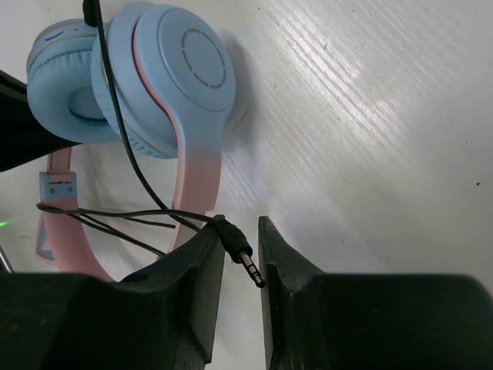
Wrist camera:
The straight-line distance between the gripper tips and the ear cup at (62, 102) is 12.8 cm.
